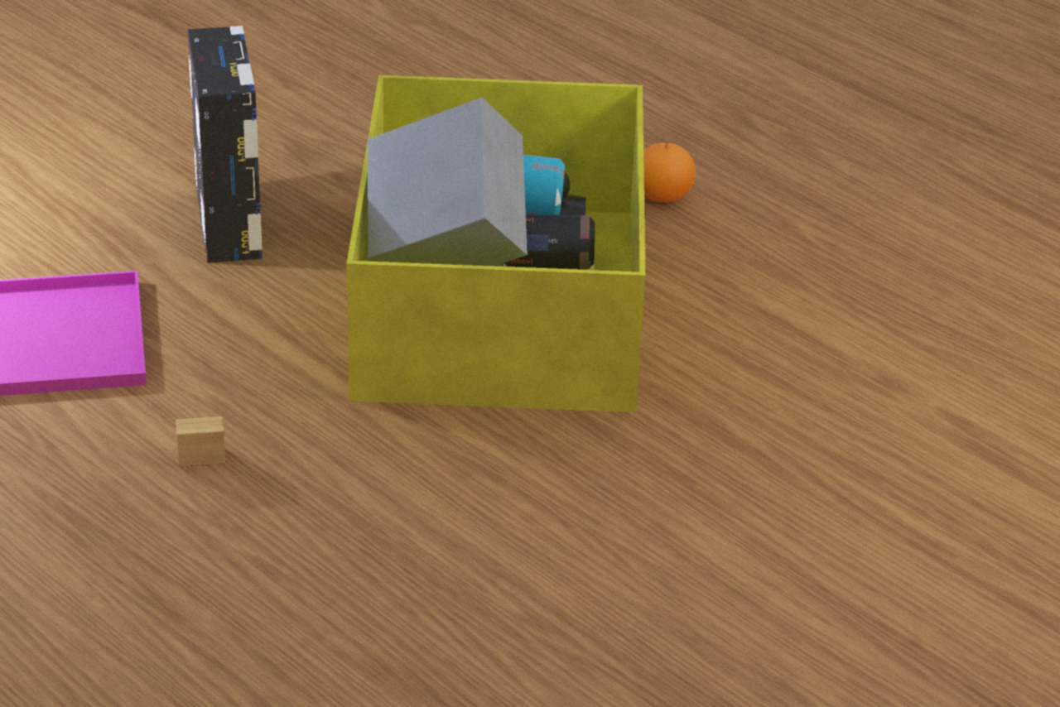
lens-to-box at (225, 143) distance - 8.9 ft
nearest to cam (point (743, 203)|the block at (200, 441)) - The block at (200, 441)
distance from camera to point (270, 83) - 10.3 ft
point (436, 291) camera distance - 8.2 ft
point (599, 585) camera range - 7.7 ft
